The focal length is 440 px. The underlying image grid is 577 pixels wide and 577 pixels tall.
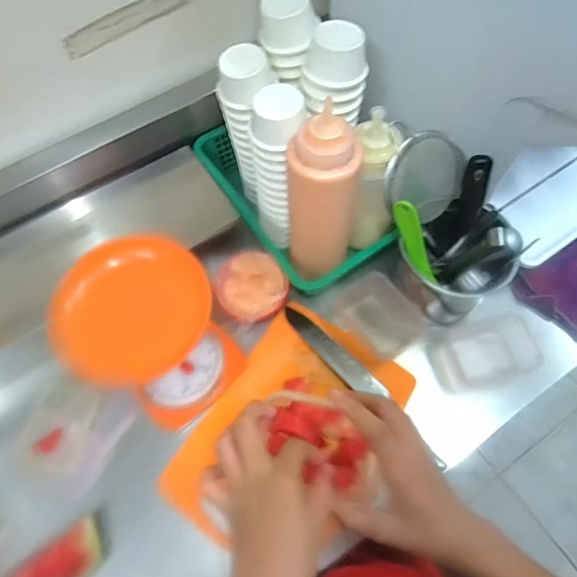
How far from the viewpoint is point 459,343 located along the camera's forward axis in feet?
1.993

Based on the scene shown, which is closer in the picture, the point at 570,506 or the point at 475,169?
the point at 475,169

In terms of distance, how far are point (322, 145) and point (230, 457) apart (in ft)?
0.947

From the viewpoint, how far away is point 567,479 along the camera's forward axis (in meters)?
1.258

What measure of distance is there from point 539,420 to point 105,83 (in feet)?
4.682

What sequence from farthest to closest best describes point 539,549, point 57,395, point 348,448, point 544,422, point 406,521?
point 544,422 → point 539,549 → point 57,395 → point 348,448 → point 406,521

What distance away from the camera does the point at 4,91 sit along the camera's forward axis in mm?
597

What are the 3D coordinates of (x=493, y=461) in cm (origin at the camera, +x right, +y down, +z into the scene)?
(60.2, 50.9, 128.3)

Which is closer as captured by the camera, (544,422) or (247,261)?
(247,261)

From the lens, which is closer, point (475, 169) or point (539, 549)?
point (475, 169)

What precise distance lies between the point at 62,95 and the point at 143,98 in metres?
0.112

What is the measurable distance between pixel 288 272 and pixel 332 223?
112 millimetres

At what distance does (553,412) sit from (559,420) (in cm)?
2.6

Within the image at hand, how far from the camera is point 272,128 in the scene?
1.516 feet

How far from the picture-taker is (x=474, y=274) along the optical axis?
50.8 cm

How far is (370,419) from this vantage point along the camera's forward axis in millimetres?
319

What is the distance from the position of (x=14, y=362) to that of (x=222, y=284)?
11.96 inches

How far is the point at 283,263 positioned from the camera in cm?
58.2

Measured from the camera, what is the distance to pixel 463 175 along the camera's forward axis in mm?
511

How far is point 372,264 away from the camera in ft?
1.998

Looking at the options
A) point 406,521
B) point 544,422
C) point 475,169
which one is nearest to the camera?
point 406,521

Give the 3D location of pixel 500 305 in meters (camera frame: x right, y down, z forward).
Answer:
(0.299, 0.024, 0.615)

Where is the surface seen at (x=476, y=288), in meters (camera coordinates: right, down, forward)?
(0.219, 0.000, 0.509)
